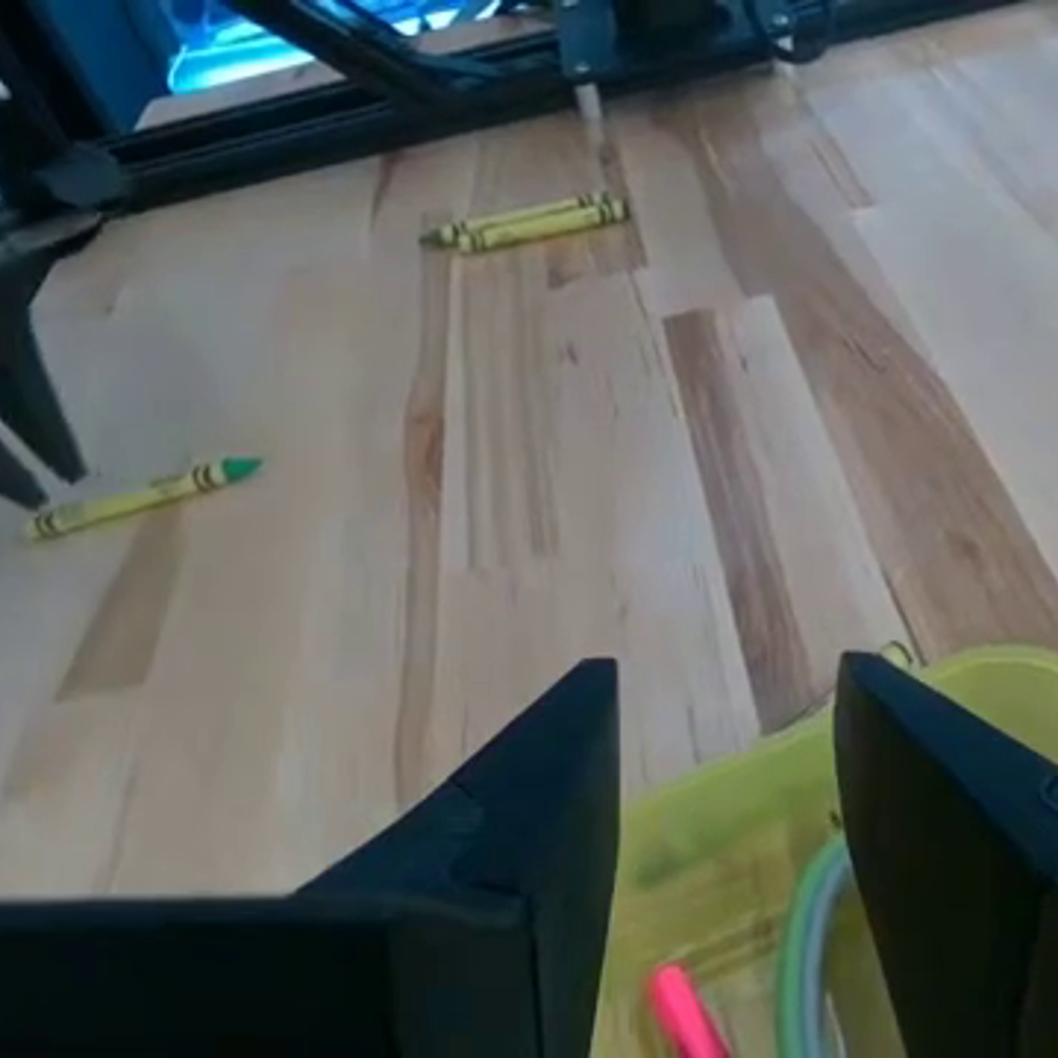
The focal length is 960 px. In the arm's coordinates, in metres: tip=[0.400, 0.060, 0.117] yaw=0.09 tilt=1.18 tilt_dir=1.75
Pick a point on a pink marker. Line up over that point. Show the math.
Pink marker: at (689, 1015)
Where the gripper would land: (817, 1038)
Gap right in the picture: about -0.025 m
Gap up in the picture: about 0.005 m
Picture right, in the arm's axes = (cos(yaw), sin(yaw)) = (cos(0.09), sin(0.09)) = (0.996, 0.090)
Picture up, in the arm's axes = (-sin(yaw), cos(yaw)) = (-0.090, 0.996)
Move = gap right * picture right + gap up * picture up = -0.025 * (0.996, 0.090) + 0.005 * (-0.090, 0.996) = (-0.025, 0.003) m
New position = tip + move = (0.400, 0.060) + (-0.025, 0.003) = (0.375, 0.063) m
Length of the move = sqrt((-0.025)^2 + 0.003^2) = 0.025 m
Lined up to begin with (within 0.02 m)? 0.025 >= 0.02, so no
